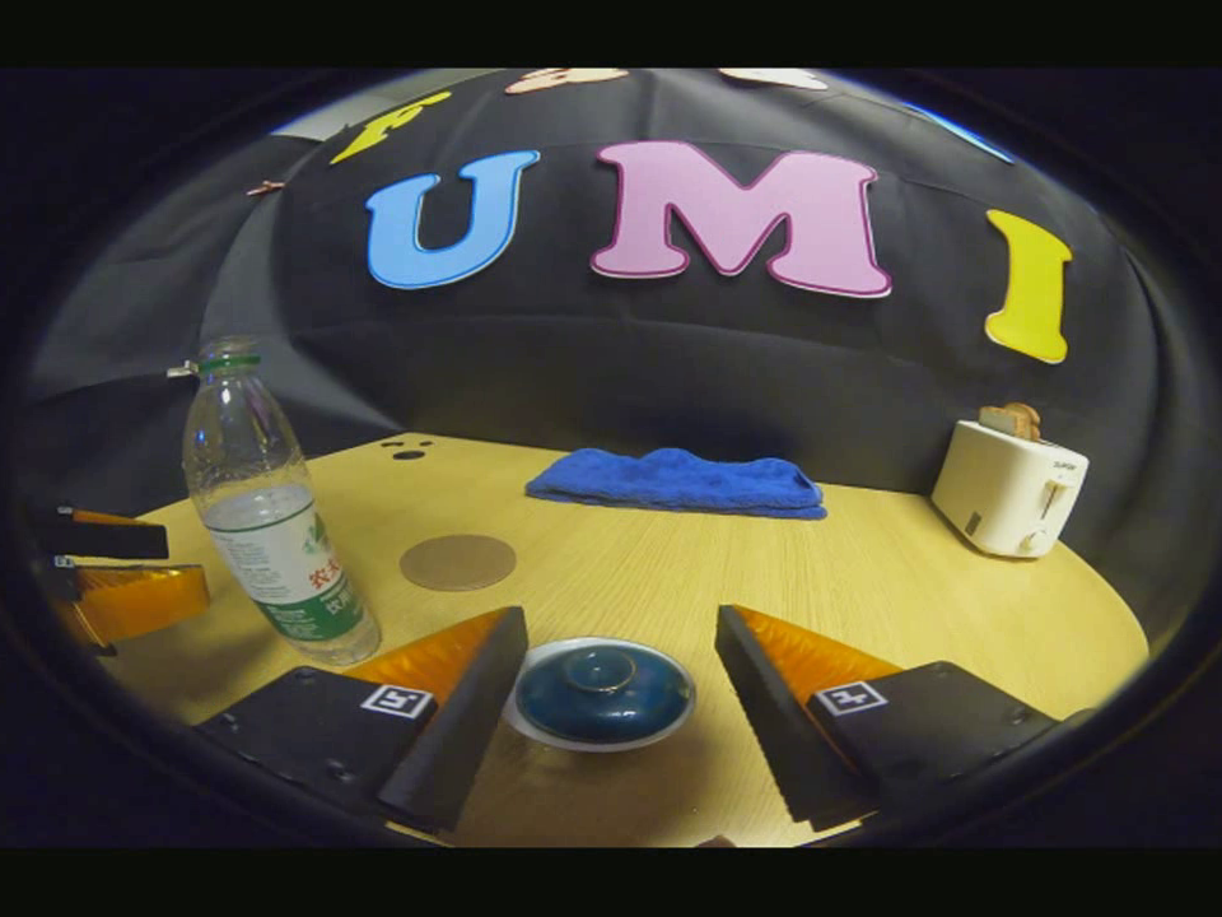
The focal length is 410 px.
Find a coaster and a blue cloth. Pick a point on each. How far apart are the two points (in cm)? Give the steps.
Coaster: pixel (458, 561), depth ~ 32.4 cm
Blue cloth: pixel (680, 480), depth ~ 49.2 cm
Offset across the image ~ 22.5 cm
Depth offset = 49.2 - 32.4 = 16.8 cm
Distance = sqrt(offset across the image**2 + depth offset**2) = sqrt(22.5**2 + 16.8**2) = 28.1 cm
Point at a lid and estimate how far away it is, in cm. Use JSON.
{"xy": [602, 692], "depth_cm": 13.3}
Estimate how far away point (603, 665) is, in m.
0.15
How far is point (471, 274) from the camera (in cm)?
49.5
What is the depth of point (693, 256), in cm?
43.3
